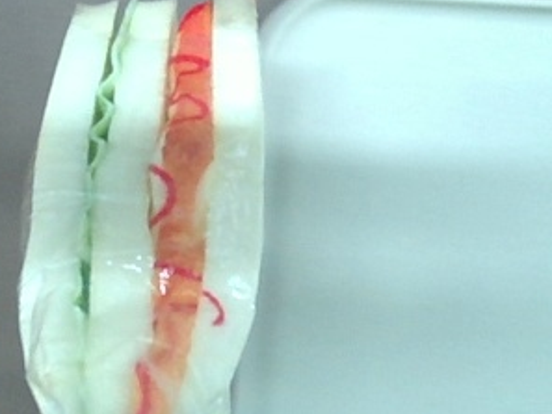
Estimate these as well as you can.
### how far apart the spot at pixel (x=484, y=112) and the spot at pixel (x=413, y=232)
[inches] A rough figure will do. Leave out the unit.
2

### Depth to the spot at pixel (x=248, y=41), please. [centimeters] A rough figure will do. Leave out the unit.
17

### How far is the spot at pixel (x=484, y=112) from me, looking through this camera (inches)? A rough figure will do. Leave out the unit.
12

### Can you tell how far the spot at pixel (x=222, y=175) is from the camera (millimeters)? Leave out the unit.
142

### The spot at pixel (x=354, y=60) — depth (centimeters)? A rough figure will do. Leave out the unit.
30

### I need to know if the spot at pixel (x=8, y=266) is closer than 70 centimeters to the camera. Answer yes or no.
Yes.

